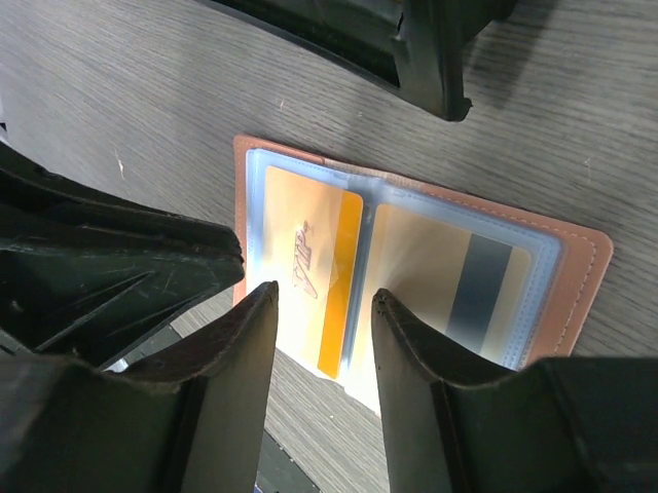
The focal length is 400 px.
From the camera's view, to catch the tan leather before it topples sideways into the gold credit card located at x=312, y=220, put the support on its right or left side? left
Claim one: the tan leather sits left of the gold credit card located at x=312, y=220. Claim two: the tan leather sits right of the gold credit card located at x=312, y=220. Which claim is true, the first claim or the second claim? the second claim
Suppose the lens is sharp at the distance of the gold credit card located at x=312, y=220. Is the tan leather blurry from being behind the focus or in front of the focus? in front of the focus
